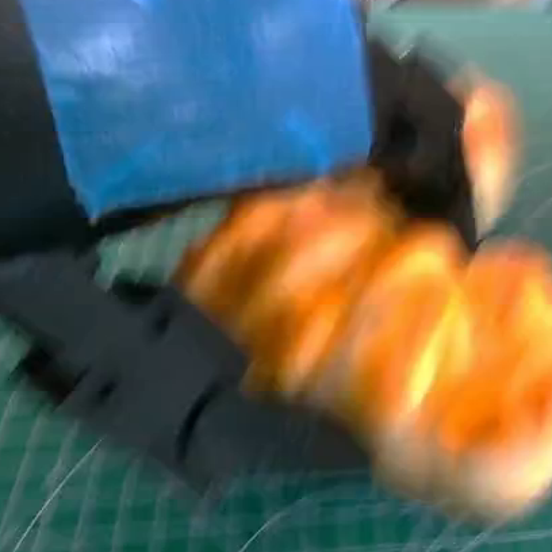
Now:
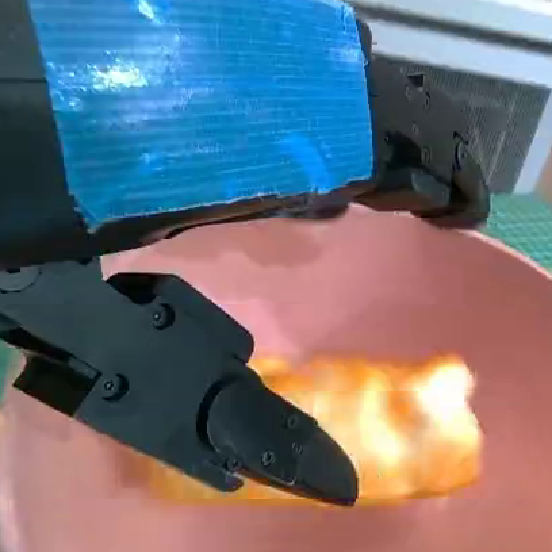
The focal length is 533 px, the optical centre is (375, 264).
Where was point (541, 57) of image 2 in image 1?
out of view
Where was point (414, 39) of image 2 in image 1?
out of view
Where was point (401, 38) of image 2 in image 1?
out of view
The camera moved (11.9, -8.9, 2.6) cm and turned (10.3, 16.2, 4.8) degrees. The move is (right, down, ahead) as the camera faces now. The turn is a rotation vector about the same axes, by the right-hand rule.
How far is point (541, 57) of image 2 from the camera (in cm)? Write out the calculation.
Same point in image 1: out of view, so can't triangulate
Depth ≈ 92.1 cm
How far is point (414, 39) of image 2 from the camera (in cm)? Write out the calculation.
Same point in image 1: out of view, so can't triangulate
Depth ≈ 92.7 cm
